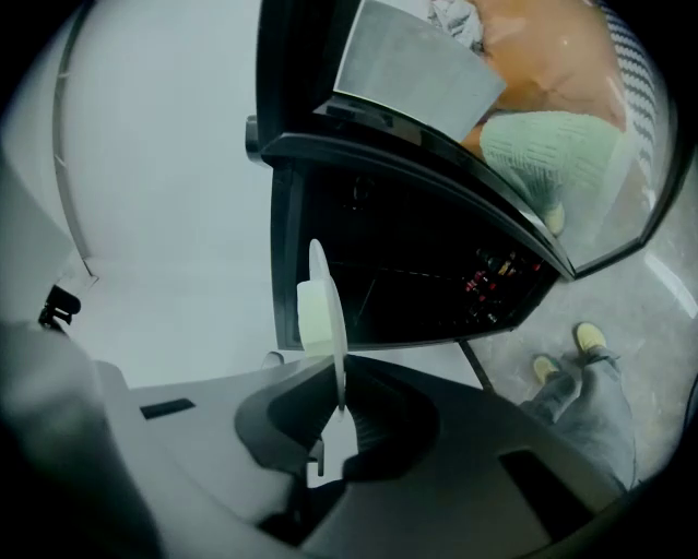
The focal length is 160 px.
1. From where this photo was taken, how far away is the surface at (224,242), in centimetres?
about 64 centimetres
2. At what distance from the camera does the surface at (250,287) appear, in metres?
about 0.80 metres
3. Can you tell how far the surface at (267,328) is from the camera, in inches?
about 27 inches
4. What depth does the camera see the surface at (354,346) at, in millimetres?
about 350 millimetres
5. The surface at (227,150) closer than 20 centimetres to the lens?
no
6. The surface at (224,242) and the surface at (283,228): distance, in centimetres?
about 71 centimetres
